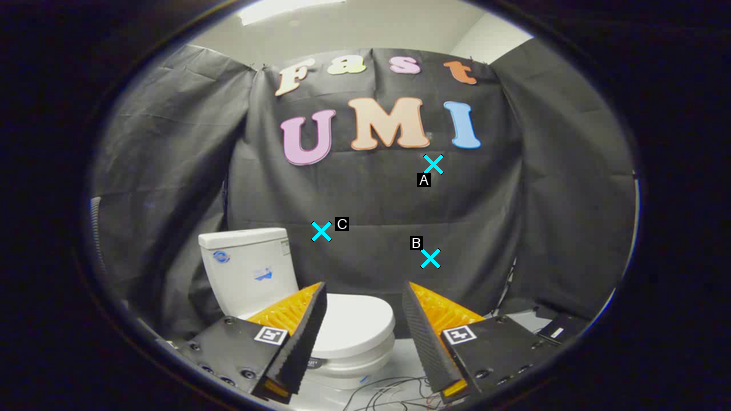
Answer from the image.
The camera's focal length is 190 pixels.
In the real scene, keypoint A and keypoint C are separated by 589 millimetres, point to point.
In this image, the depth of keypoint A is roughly 737 millimetres.
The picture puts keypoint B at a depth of 778 millimetres.
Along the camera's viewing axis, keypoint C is 814 millimetres out.
